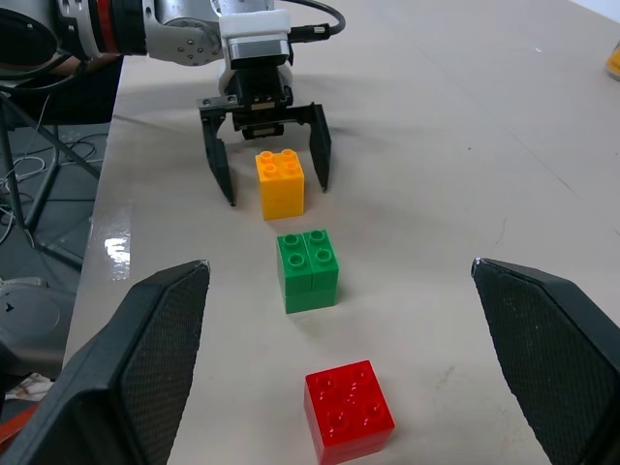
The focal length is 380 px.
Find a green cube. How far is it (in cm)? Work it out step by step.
Pixel: (307, 270)
Opposite edges: (302, 233), (315, 308)
Size in pixels = √((315 − 302)² + (308 − 233)²) = 76 px
Actual size ≈ 4.5 cm
Depth = focal length × actual size / size in pixels = 380 × 4.5 / 76 = 22.5 cm
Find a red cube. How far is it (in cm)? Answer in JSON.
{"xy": [347, 411], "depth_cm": 16.0}
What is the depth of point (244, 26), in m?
0.245
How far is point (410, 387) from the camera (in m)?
0.200
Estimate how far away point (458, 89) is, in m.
0.432
